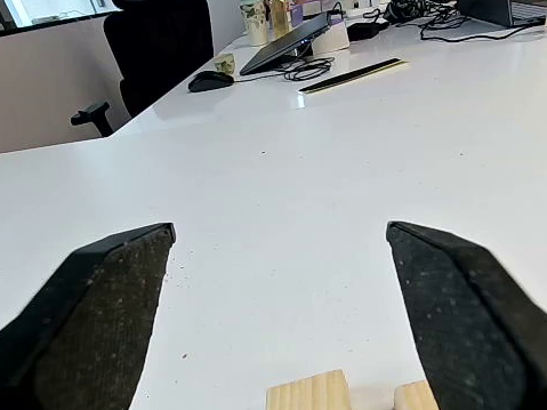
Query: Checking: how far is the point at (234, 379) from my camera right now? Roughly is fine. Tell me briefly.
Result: Its depth is about 0.19 m.
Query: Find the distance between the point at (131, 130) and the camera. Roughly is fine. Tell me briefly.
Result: 0.68 m from the camera.
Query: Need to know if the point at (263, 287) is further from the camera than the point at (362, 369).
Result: yes
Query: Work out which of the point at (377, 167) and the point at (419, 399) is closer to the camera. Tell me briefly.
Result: Pretty sure it's the point at (419, 399).
